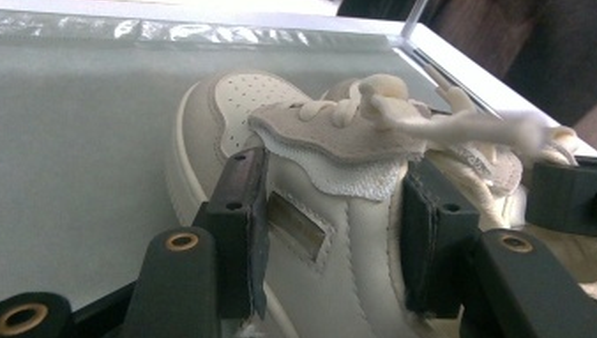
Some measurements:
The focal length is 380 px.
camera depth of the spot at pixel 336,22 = 37.5 centimeters.
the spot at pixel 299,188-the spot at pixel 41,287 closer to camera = The spot at pixel 299,188.
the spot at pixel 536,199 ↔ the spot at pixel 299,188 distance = 8.9 centimeters.
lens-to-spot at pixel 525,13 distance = 113.0 centimeters.
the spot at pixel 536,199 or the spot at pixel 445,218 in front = The spot at pixel 445,218.
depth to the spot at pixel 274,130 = 9.8 centimeters.
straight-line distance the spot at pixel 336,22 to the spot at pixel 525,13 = 103.0 centimeters.
